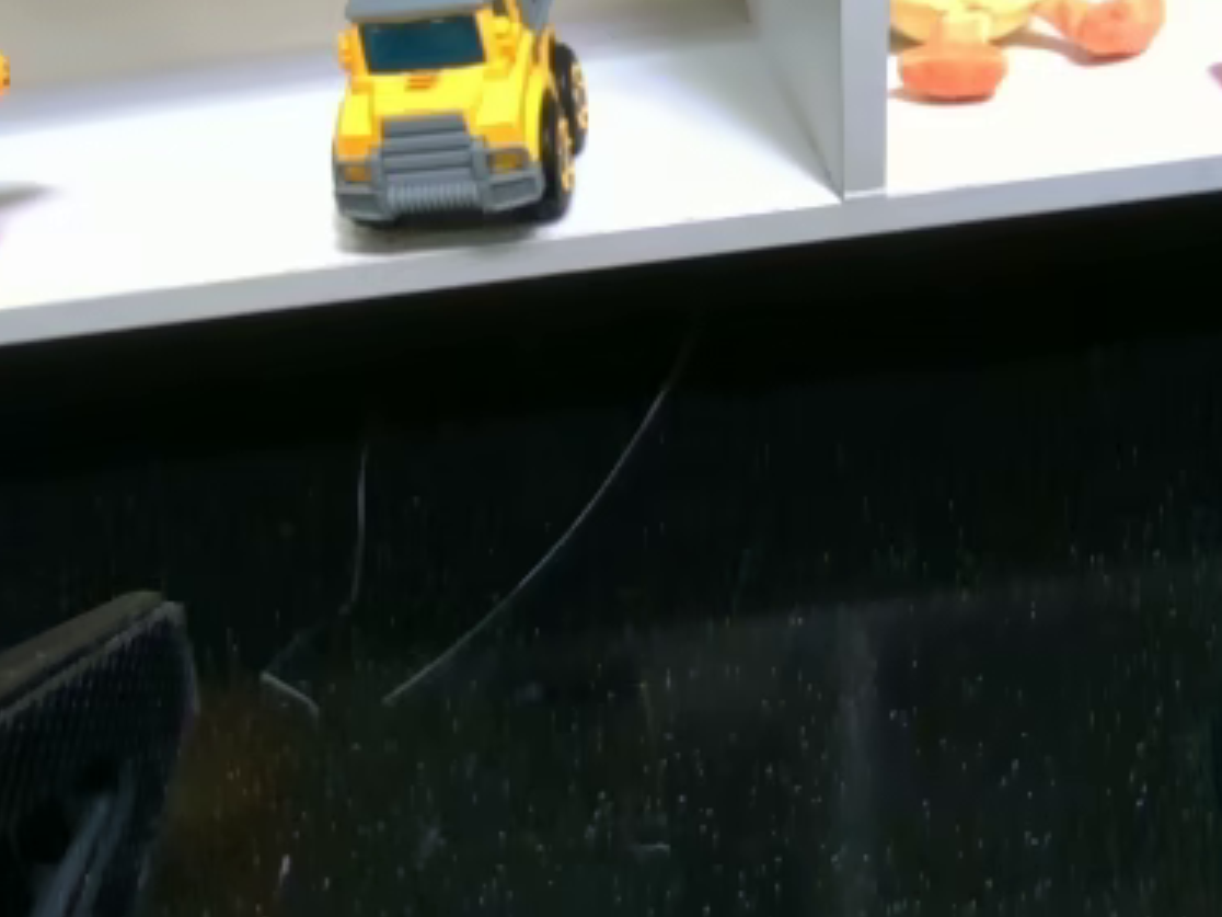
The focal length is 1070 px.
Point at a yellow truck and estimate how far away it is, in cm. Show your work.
Pixel: (458, 73)
Edges: (345, 74), (575, 64)
Size in pixels = √((575 - 345)² + (74 - 64)²) = 230 px
True size ≈ 6.7 cm
Distance from the camera = focal length · true size / size in pixels = 1070 · 6.7 / 230 = 31.2 cm
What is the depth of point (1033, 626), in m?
0.281
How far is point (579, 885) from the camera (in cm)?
23.4
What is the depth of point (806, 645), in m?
0.283
